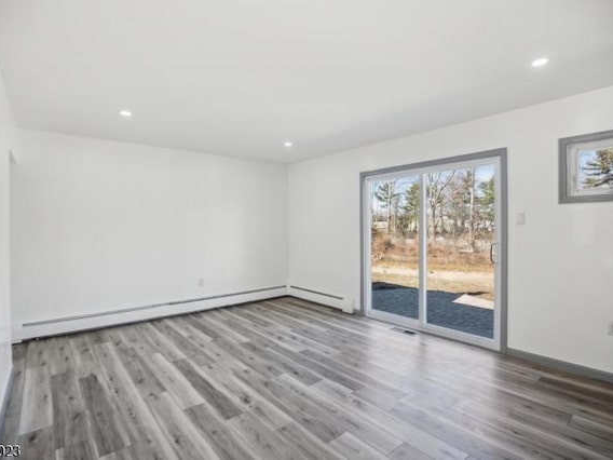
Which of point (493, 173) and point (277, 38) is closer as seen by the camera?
point (277, 38)

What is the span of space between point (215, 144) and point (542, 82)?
3.85m

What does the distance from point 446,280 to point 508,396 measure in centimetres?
165

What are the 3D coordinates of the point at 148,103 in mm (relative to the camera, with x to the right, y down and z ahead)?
(-1516, -1215, 3068)

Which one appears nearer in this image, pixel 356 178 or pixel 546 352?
pixel 546 352

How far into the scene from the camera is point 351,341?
3791 millimetres

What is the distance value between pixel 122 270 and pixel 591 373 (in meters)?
5.41

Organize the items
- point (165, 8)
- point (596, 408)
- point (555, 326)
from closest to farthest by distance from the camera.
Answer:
point (165, 8) < point (596, 408) < point (555, 326)

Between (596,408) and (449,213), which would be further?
(449,213)

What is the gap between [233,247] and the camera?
5563 mm

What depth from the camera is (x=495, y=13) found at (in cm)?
179

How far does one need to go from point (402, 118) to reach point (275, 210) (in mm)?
3172

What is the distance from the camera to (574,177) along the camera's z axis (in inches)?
117

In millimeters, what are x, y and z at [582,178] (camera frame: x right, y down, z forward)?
(2552, -474, 2949)

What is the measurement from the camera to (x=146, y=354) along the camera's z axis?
3419mm

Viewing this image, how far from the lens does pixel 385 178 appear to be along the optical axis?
469 centimetres

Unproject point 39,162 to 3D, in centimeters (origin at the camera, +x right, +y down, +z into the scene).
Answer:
(-325, -82, 390)

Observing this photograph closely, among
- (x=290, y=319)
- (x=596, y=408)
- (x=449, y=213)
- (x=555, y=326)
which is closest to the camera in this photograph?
(x=596, y=408)

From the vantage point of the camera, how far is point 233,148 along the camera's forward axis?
4.93 m

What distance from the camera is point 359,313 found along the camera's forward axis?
16.0ft

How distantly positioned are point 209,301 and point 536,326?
14.4ft

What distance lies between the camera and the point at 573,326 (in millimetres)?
2957

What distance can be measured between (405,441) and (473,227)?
2565 millimetres
